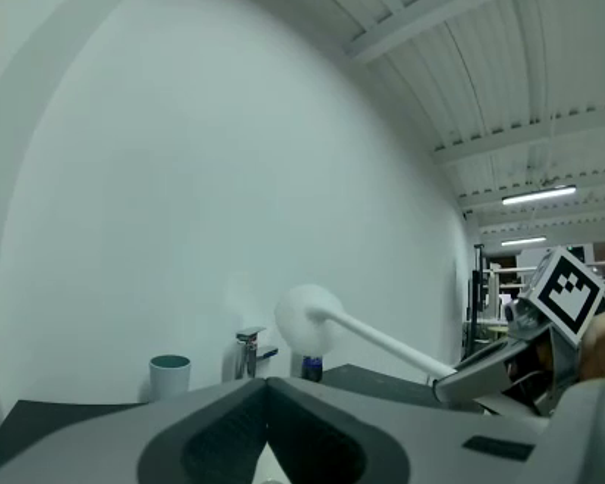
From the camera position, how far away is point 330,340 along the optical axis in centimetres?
32.8

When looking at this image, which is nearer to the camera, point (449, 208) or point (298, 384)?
point (298, 384)

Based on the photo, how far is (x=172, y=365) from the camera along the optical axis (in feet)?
1.440

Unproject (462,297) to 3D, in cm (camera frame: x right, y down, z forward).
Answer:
(283.0, 89.7, 346.5)

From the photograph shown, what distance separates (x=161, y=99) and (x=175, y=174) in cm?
26.1

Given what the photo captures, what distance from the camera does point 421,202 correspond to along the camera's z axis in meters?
2.152

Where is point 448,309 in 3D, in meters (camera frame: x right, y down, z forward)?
(1.878, 0.809, 2.553)

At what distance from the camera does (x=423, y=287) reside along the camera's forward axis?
1.879 m

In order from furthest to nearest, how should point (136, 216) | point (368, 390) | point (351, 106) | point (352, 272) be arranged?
point (351, 106) > point (352, 272) > point (368, 390) > point (136, 216)

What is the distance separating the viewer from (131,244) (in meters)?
0.457

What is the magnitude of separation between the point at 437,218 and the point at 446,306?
107.4 cm

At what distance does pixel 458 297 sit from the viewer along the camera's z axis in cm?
314.6

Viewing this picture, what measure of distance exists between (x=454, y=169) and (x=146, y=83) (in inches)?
172.48

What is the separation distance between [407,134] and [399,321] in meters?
1.937

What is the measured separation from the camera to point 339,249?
105.1 cm

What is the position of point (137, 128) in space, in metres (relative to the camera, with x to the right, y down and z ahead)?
(-0.445, -0.335, 0.492)

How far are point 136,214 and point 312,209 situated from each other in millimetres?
674

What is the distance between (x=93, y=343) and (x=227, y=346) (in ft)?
1.227

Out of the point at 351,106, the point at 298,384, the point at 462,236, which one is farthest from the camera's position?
the point at 462,236

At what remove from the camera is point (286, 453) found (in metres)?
0.071

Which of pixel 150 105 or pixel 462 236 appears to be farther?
pixel 462 236

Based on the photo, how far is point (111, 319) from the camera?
39.1 cm
